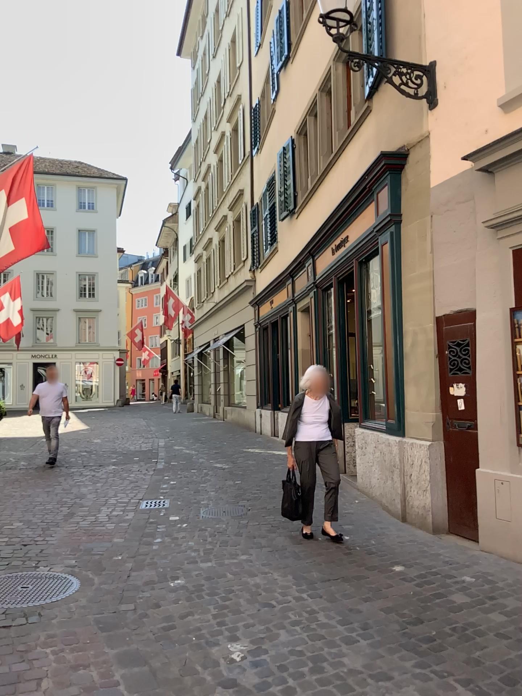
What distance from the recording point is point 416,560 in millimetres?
4270

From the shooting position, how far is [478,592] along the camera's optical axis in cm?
361

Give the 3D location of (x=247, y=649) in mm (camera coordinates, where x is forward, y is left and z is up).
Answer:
(3025, 77, -1587)

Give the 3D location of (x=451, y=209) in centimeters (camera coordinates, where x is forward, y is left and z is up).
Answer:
(482, -158, 114)

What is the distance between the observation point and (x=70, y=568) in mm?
4301

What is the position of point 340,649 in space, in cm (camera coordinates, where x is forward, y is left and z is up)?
(297, -40, -156)

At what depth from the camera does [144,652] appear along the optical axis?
304 centimetres

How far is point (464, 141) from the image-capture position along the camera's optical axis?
4758 millimetres

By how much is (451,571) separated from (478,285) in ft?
7.06

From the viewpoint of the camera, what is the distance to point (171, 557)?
4.54 m

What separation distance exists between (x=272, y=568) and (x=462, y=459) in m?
1.78

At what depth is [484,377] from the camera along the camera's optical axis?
177 inches

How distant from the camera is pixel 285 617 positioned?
3.40 meters

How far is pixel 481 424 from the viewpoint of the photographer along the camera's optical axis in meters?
4.51
